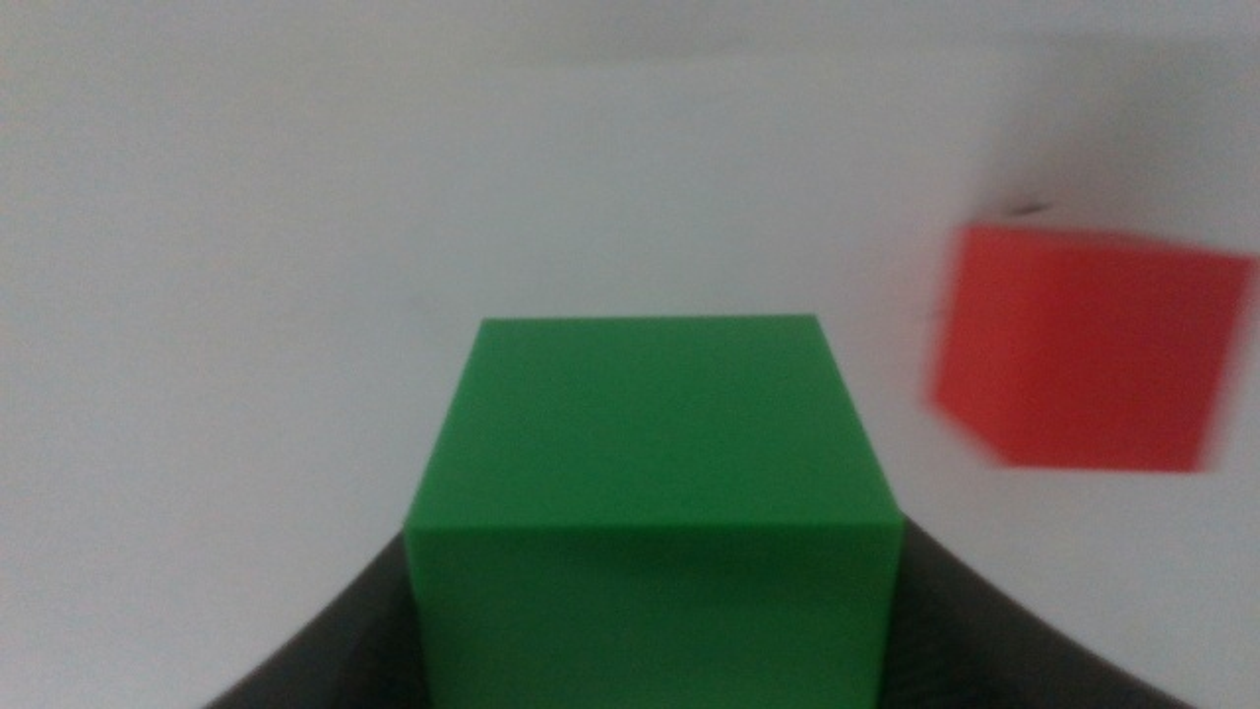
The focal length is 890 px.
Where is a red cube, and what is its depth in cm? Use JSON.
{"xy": [1087, 349], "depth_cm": 17.9}
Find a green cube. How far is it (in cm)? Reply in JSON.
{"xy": [650, 501], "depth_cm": 10.5}
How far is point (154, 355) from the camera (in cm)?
23.5
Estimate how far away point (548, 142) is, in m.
0.226
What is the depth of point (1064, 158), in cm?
23.3
